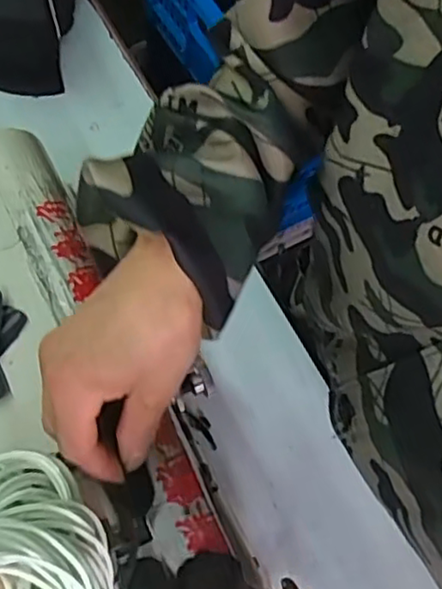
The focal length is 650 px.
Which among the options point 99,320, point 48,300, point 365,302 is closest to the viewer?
point 99,320

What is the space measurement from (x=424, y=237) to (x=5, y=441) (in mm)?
252

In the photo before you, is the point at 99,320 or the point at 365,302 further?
the point at 365,302

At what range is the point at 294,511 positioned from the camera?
520 mm

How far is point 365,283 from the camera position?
1.174 feet

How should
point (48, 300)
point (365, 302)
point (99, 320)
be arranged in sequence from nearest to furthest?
point (99, 320) → point (365, 302) → point (48, 300)

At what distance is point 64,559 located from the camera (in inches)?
6.94

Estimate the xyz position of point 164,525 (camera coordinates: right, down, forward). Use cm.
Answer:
(-3.4, 13.0, 37.0)

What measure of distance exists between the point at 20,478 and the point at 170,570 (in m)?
0.200

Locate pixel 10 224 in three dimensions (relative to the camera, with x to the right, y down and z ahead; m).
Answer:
(-0.139, -0.046, 0.412)

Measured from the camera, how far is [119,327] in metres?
0.307

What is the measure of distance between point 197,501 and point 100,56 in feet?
1.498

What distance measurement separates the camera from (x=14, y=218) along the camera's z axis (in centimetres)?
41.4

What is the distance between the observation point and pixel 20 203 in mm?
418

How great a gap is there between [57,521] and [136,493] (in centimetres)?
19.1

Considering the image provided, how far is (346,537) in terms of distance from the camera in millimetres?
521

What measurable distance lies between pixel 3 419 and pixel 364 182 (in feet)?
0.788

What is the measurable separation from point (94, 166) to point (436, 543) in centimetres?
27.5

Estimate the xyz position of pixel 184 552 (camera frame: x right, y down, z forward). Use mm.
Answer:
(-22, 144, 368)

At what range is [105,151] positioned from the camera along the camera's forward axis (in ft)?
2.046

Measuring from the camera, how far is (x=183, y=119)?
0.327 metres

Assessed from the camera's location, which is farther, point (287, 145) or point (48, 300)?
point (48, 300)
